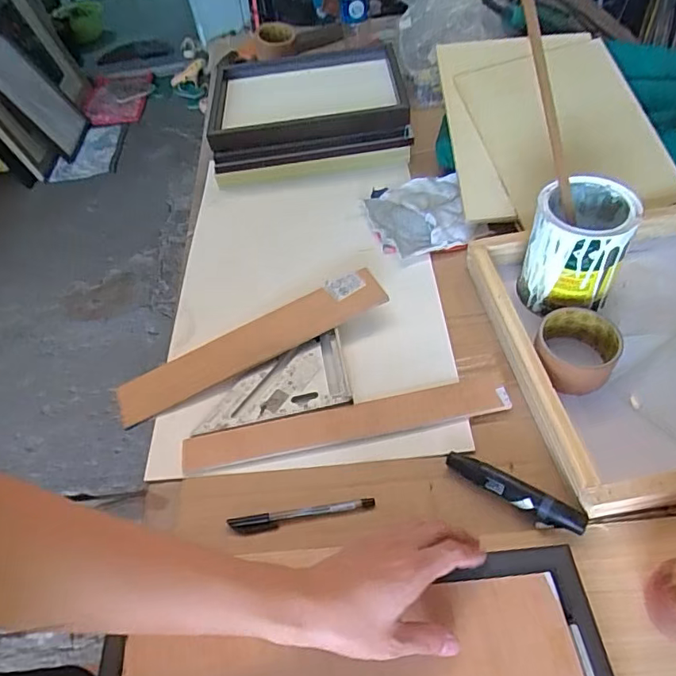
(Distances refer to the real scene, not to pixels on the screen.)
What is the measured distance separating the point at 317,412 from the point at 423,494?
142 millimetres

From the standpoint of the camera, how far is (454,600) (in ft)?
1.42

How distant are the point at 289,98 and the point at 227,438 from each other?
745 mm

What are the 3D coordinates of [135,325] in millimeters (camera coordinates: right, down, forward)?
(-680, -41, 1764)

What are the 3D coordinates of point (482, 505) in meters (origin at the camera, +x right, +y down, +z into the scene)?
(0.140, 0.162, 0.508)

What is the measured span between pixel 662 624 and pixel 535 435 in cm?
18.7

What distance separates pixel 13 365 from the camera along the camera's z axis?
1.75 meters

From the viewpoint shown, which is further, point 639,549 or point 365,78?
point 365,78

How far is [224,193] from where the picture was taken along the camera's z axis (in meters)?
0.89

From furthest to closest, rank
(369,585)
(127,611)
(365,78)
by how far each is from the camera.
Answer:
(365,78)
(369,585)
(127,611)

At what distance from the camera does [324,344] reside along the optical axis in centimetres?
64.0

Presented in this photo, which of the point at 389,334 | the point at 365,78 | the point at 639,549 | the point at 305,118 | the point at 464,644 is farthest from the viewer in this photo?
the point at 365,78

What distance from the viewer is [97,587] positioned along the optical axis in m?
0.33

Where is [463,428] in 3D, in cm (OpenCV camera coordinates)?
(13.2, 9.5, 55.3)

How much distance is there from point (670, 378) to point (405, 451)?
303 millimetres

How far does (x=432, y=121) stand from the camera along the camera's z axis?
0.98 meters

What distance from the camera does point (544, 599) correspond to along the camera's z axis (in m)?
0.42

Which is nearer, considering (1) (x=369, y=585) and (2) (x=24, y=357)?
(1) (x=369, y=585)

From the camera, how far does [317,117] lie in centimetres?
83.8

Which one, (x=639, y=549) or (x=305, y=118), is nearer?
(x=639, y=549)

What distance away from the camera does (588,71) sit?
2.590 ft

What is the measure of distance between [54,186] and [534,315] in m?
2.50

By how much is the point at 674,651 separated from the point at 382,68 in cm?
96.2
